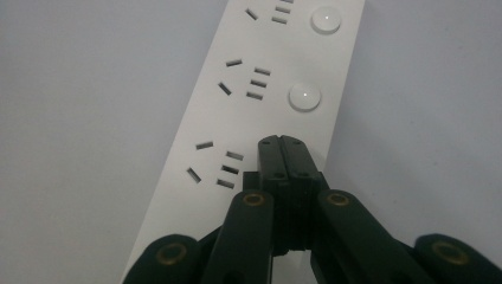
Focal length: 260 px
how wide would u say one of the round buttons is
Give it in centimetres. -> 1.4 centimetres
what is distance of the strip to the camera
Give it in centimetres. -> 11.8 centimetres
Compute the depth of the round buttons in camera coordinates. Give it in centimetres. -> 11.6 centimetres
